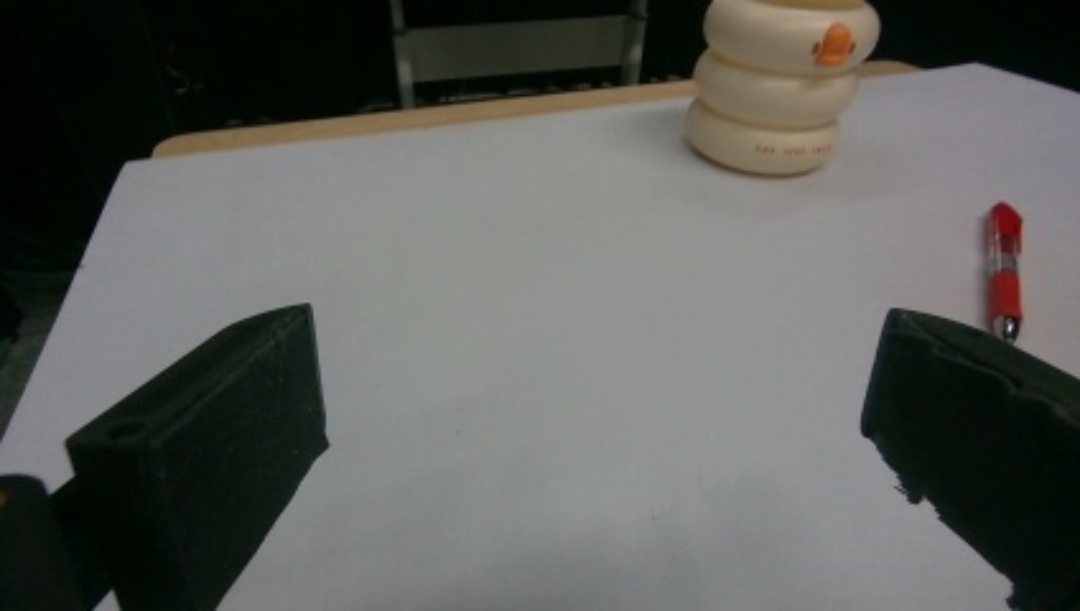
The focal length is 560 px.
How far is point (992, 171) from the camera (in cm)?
39.0
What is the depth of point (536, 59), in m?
1.75
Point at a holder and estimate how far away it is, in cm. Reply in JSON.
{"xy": [783, 80], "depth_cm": 32.9}
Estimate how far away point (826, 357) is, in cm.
24.2
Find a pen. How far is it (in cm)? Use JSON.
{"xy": [1004, 271], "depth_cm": 27.5}
